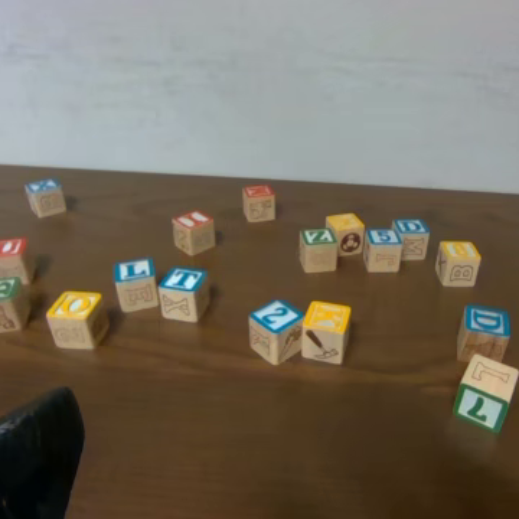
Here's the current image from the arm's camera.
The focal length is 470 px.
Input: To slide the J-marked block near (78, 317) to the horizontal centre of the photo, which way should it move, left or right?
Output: Right
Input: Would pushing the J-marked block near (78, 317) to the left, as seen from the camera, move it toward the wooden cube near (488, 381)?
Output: No
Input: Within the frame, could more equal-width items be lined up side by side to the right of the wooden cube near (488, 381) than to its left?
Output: No
